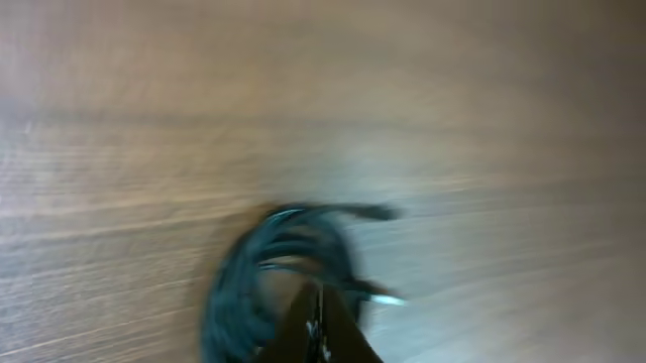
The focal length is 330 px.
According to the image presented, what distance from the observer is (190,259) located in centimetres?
17.4

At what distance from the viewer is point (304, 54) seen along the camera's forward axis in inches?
8.40

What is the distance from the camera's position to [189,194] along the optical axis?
0.573 ft

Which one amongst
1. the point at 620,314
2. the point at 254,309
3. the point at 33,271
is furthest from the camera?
the point at 620,314

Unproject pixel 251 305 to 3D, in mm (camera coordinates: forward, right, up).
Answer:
(188, -41, -70)

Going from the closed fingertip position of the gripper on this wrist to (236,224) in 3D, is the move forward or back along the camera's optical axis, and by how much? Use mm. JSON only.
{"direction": "forward", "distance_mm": 92}

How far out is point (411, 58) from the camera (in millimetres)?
264

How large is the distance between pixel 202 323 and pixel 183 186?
0.245 feet

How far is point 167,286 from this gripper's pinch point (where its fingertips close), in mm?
110

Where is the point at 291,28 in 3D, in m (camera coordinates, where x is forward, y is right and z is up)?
(0.209, -0.021, 0.099)

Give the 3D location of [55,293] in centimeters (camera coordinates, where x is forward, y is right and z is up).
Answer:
(14.4, -12.0, -5.0)

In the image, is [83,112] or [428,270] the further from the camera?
[428,270]

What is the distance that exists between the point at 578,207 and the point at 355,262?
35.0 centimetres

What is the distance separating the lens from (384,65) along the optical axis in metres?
0.25

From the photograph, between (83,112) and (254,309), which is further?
(254,309)

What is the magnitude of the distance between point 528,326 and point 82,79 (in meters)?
0.43

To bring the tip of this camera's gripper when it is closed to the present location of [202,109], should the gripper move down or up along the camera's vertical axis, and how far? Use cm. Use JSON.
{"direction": "up", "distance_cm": 7.4}

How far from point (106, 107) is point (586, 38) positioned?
56.0 centimetres

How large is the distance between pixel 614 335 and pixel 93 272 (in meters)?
0.62

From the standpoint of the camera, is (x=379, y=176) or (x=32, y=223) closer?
(x=32, y=223)

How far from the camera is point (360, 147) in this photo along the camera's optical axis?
234 millimetres

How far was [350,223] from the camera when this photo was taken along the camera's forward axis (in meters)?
0.23

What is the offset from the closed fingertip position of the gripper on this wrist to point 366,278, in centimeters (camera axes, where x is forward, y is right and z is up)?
(13.9, 3.2, -3.5)

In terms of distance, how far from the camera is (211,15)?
7.22 inches

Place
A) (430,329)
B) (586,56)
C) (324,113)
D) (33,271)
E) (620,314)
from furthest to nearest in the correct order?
(620,314) > (586,56) > (430,329) > (324,113) > (33,271)

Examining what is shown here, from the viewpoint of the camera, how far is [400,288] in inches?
9.85

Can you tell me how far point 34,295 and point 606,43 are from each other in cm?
67.5
